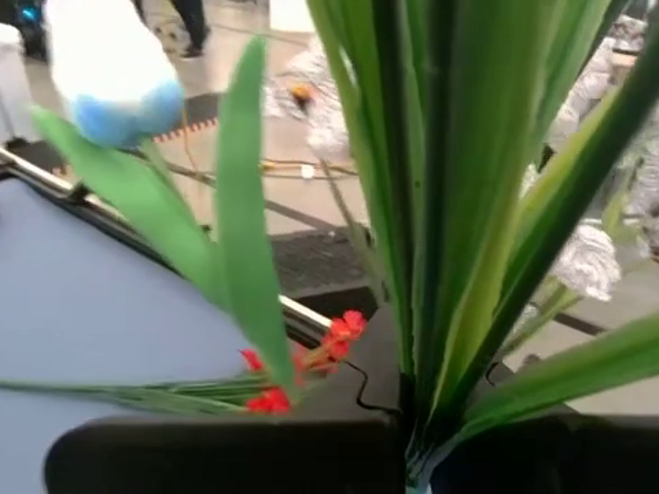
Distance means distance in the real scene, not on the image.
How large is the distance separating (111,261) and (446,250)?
53.6 centimetres

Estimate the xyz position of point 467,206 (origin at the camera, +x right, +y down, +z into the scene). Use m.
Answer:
(0.020, -0.006, 0.062)

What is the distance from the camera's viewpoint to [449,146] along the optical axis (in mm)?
60

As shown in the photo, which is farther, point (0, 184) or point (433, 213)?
point (0, 184)

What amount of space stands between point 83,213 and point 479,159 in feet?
2.08

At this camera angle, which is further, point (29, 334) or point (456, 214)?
point (29, 334)

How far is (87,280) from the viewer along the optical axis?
498 millimetres

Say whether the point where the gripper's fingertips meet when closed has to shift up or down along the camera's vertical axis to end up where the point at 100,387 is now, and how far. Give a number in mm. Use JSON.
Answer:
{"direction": "down", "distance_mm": 98}

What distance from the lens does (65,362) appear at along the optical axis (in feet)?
1.33

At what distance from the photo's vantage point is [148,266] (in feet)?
1.72

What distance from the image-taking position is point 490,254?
65 mm

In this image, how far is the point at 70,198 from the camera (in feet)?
1.99

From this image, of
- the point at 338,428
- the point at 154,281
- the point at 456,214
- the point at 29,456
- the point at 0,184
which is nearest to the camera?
the point at 338,428

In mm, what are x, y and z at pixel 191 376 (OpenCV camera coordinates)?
(-119, 113, 397)

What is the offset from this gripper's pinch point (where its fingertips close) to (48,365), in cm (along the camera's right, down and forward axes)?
(-26.2, 8.4, 29.4)

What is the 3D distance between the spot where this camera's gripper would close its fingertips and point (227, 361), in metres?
0.34

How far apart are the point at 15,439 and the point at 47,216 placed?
0.34m

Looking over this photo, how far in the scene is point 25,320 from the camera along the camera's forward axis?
1.462 ft

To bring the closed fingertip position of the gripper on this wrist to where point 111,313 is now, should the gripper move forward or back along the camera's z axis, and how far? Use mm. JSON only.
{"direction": "forward", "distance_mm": 350}

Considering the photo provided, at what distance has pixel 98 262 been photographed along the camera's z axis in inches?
20.70

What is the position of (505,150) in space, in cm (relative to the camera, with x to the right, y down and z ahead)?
(2.4, -1.3, 5.8)

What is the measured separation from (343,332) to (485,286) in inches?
13.48

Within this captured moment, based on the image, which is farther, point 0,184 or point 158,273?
point 0,184

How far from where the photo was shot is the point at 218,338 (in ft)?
1.43

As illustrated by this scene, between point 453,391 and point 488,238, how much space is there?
0.02 metres

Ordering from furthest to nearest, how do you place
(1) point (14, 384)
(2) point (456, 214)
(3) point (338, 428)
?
(1) point (14, 384)
(2) point (456, 214)
(3) point (338, 428)
